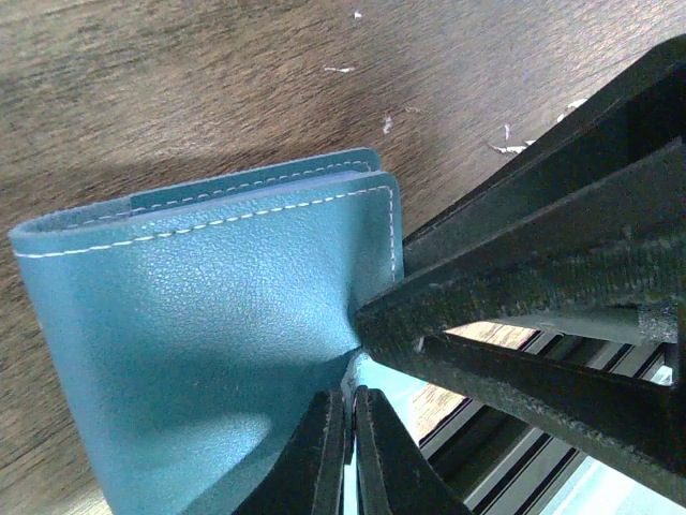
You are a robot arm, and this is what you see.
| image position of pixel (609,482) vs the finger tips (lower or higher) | Lower |
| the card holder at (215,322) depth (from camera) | 3.0 inches |
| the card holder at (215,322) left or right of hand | Left |
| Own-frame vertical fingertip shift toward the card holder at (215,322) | Up |
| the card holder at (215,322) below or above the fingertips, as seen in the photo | Above |
